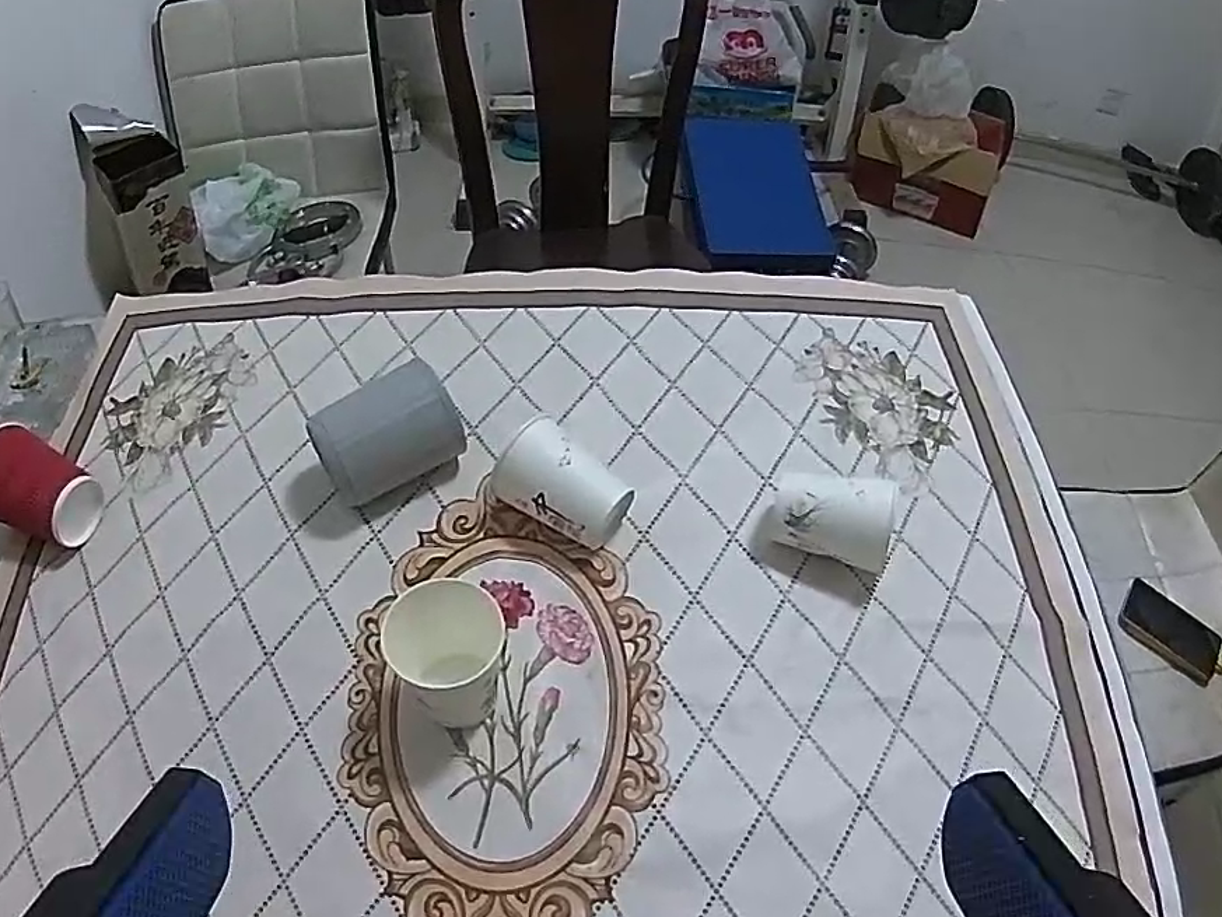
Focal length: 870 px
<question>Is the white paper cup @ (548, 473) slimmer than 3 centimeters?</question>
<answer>no</answer>
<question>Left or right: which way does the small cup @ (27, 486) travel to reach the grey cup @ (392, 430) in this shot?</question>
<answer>right</answer>
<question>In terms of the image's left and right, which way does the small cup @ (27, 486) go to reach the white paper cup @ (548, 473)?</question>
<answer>right</answer>
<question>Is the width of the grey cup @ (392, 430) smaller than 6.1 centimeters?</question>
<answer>no</answer>
